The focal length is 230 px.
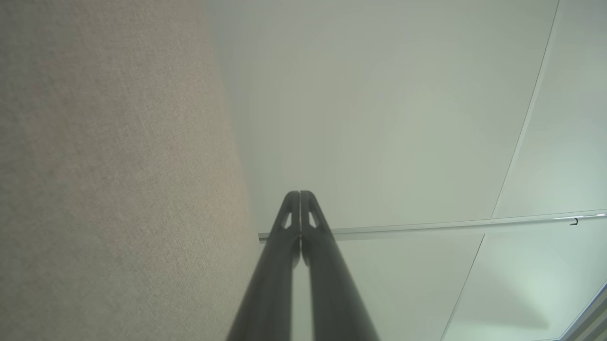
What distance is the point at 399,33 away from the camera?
0.572 meters

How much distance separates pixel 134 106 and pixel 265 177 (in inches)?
26.94

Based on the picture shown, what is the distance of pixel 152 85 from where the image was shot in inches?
8.11

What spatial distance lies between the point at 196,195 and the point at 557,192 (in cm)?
117.1

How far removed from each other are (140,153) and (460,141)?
0.821 meters

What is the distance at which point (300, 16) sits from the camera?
56.2cm

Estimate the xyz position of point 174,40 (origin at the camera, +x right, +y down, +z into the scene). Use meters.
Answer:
(-0.140, -0.154, 0.247)

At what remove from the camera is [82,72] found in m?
0.142

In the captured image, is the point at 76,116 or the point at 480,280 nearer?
the point at 76,116

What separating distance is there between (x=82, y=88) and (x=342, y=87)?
59.8 centimetres

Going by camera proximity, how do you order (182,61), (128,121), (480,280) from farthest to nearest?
(480,280)
(182,61)
(128,121)

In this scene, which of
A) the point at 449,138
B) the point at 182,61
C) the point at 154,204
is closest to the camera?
the point at 154,204

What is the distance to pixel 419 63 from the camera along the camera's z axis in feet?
2.032

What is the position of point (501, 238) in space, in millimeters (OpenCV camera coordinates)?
(824, 236, 937)

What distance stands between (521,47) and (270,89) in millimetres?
667

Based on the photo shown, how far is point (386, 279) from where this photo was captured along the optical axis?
1.090m

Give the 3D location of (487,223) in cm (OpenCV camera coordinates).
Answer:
(71.5, 16.2, 88.5)

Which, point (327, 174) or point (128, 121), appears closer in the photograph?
point (128, 121)

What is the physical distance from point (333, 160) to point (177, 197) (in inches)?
23.28

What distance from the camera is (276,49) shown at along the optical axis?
1.969 ft

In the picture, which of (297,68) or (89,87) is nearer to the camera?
(89,87)

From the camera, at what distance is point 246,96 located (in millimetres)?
696

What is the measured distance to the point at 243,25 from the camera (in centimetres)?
58.0
